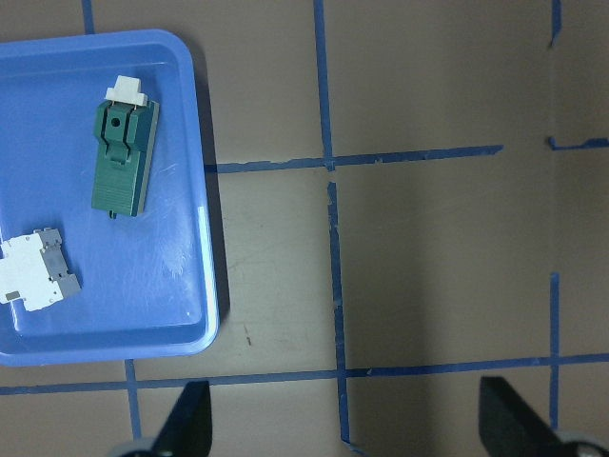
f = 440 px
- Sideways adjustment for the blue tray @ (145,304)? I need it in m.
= 0.195 left
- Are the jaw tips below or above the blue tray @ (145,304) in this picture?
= below
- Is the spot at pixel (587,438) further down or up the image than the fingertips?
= down
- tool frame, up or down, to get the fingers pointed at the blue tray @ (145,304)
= down
